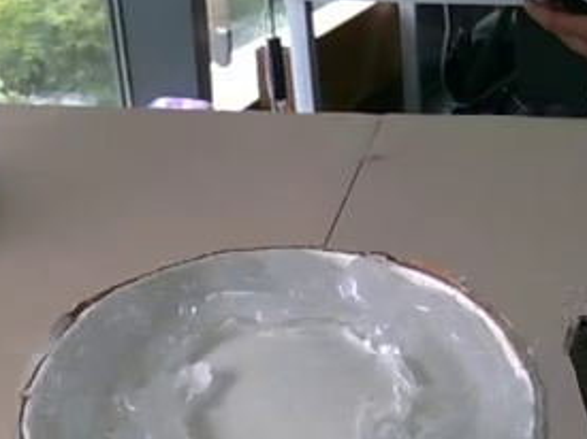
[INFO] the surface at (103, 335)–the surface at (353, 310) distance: 3.0 cm.
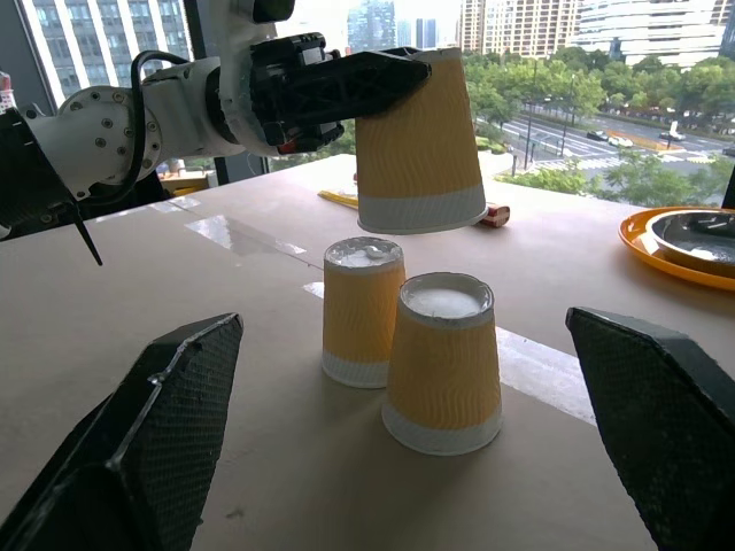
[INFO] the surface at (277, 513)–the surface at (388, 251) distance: 16.6 cm.
